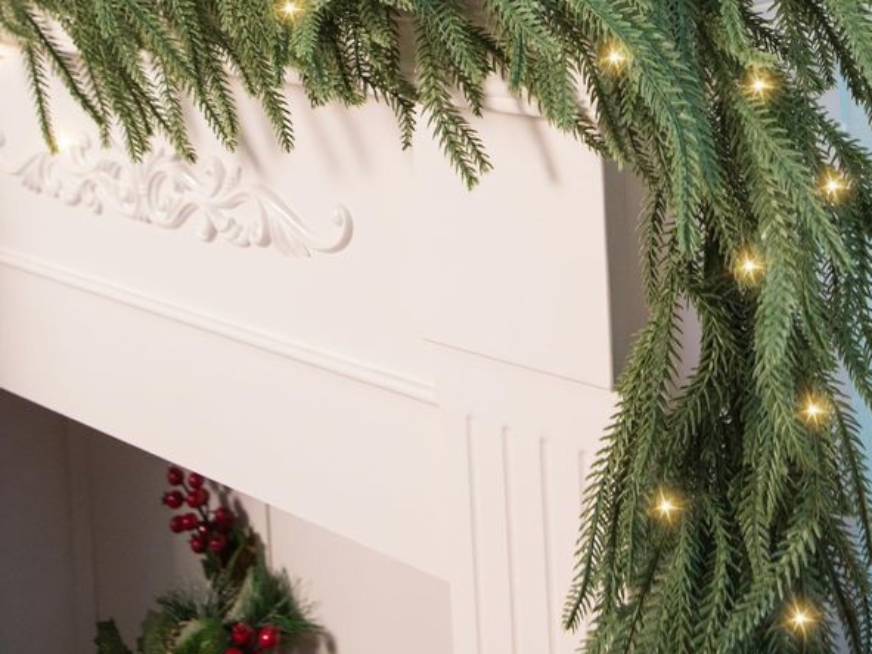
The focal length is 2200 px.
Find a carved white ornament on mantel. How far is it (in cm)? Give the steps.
Position in the image: (180, 198)
Edge pixels: (24, 163), (348, 236)
Apparent size = sqrt((348 - 24)^2 + (236 - 163)^2) = 332 px
Real size: about 19.9 cm
Distance from the camera = focal length * real size / apparent size = 2200 * 19.9 / 332 = 131.9 cm
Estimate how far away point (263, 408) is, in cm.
129.1
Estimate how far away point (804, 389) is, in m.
1.037
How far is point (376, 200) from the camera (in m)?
1.195
